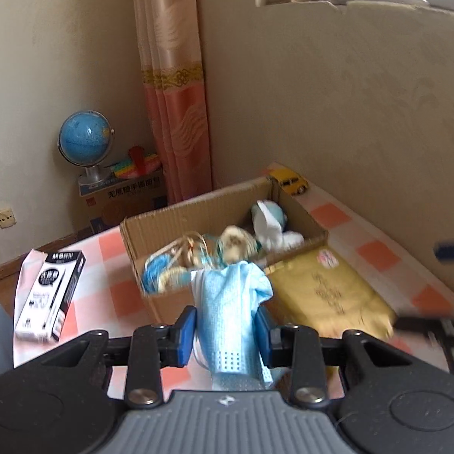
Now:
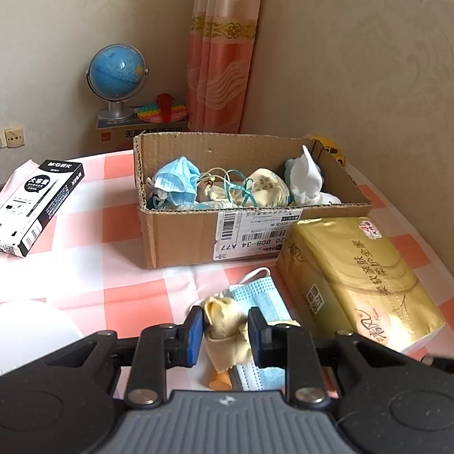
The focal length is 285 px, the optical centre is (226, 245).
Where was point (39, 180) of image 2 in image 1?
[49, 274]
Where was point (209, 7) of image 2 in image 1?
[154, 61]
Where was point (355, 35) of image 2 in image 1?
[291, 61]
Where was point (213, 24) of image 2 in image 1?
[162, 77]
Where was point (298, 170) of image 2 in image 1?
[260, 220]
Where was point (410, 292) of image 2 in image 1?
[367, 306]
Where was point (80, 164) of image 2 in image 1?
[79, 251]
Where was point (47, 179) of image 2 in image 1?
[56, 272]
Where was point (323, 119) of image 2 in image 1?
[281, 146]
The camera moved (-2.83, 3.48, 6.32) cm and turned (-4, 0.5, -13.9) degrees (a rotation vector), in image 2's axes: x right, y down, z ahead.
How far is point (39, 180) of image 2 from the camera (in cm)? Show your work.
Same point in image 1: (49, 274)
Lens distortion: too large to triangulate
Estimated depth ≈ 29.4 cm
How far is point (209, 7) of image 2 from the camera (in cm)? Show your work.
Same point in image 1: (154, 61)
Lens distortion: too large to triangulate
Estimated depth ≈ 56.7 cm
